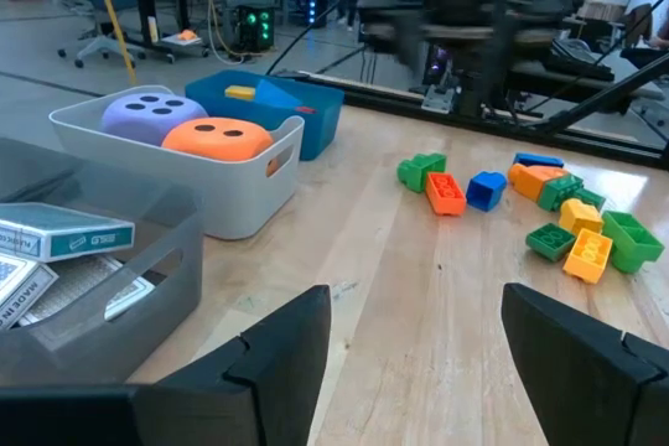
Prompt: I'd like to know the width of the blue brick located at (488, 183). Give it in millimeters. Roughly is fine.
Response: 42 mm

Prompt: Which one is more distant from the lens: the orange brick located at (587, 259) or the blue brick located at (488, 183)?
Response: the blue brick

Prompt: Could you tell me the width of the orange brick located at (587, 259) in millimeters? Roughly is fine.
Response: 33 mm

